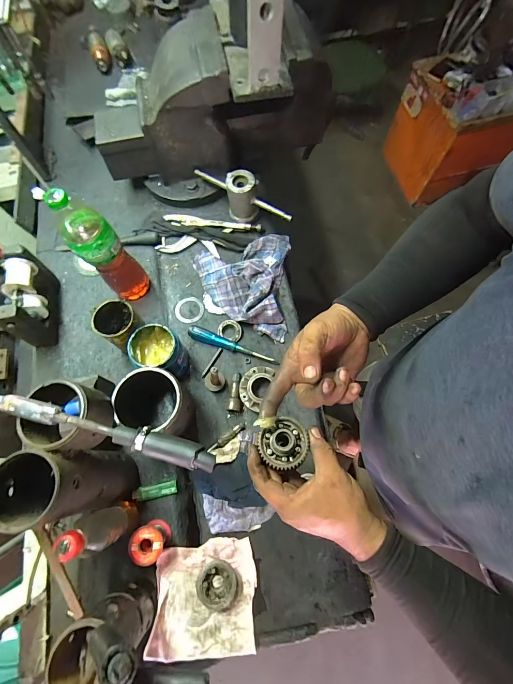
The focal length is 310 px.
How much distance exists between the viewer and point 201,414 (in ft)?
2.06

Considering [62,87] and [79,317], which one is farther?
[62,87]

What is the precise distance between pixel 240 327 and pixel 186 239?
0.863 feet

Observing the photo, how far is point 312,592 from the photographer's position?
0.51 meters

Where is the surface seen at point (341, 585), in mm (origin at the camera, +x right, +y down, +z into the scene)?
(141, 407, 511)

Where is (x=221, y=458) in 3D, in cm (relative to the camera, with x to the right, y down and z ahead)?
(-6.5, 21.4, 56.4)

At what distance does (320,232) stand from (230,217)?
3.321ft

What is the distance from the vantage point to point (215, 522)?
542mm

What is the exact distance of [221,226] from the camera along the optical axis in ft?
2.42

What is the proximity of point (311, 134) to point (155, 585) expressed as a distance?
3.238 ft

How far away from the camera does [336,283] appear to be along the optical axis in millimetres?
1629

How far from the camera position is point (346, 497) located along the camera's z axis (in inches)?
13.16

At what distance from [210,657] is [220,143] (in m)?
0.95

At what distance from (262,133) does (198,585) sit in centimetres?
91.2

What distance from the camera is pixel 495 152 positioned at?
1.48m

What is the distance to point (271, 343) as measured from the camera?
25.94 inches

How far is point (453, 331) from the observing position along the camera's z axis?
30.3cm

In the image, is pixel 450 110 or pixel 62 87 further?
pixel 450 110

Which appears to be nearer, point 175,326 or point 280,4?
point 280,4

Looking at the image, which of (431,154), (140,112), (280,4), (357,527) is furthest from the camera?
(431,154)

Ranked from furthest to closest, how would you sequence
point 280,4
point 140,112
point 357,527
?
point 140,112 → point 280,4 → point 357,527

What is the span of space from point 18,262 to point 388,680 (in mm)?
1696

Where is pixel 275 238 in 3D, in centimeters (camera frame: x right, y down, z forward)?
(4.5, -24.1, 71.4)
